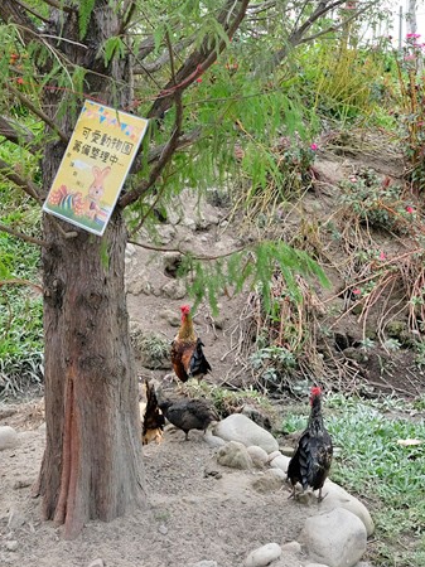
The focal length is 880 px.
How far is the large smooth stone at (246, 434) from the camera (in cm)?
404.7
